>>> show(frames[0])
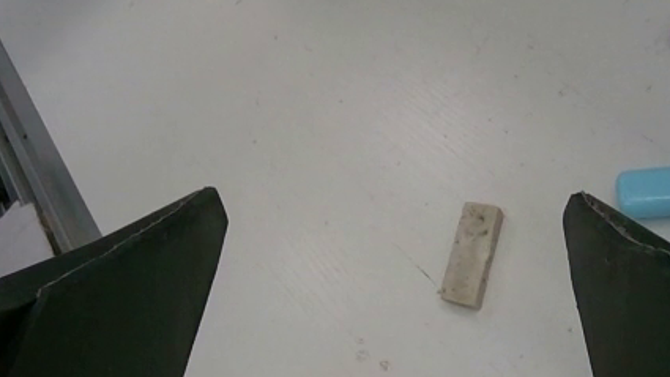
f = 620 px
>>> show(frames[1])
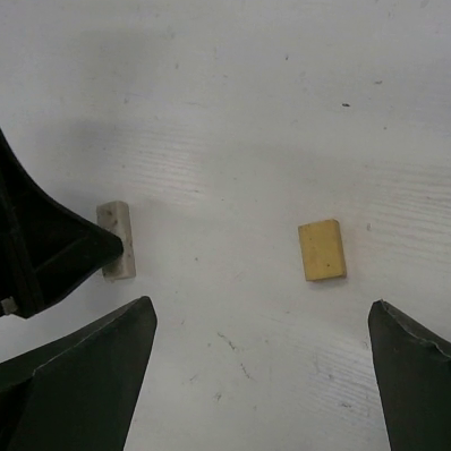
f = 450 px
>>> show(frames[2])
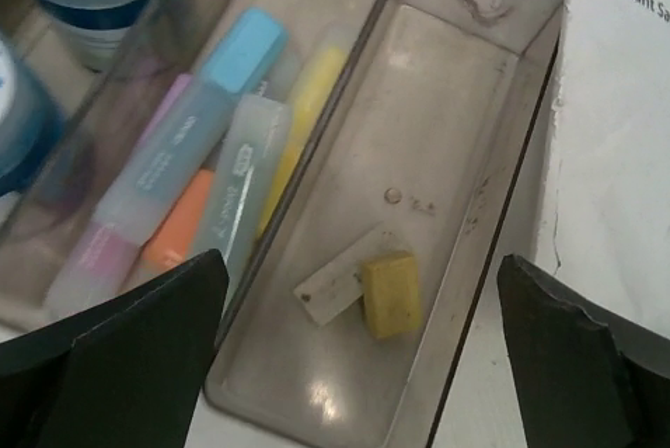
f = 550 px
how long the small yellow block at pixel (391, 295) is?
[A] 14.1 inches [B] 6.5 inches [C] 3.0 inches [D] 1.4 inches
D
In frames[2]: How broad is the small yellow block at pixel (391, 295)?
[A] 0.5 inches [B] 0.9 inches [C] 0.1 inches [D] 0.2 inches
B
